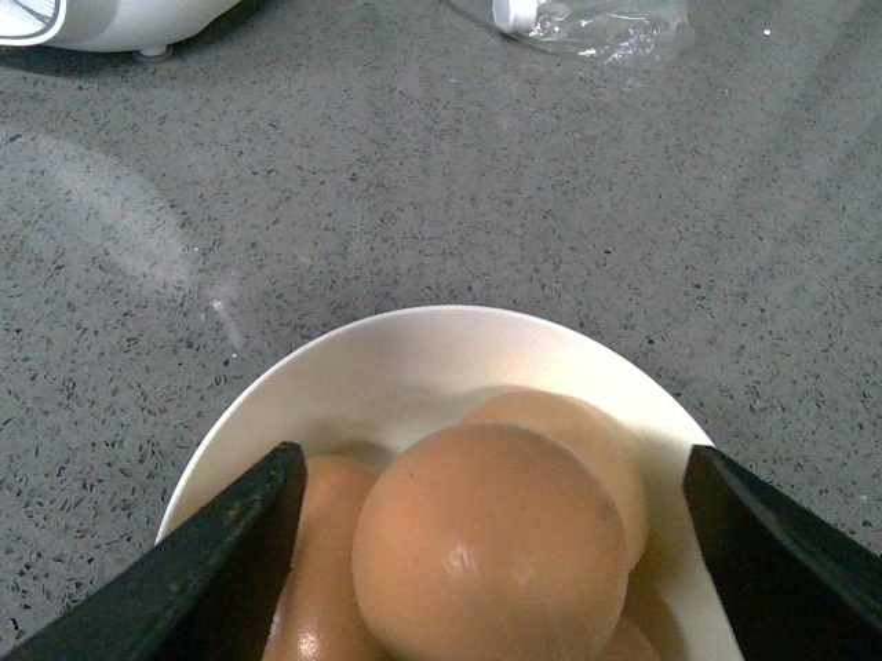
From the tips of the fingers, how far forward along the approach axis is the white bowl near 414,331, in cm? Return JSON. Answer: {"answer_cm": 4.0}
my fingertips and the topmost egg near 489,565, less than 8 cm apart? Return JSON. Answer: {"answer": true}
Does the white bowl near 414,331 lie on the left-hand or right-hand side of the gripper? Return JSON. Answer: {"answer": "left"}
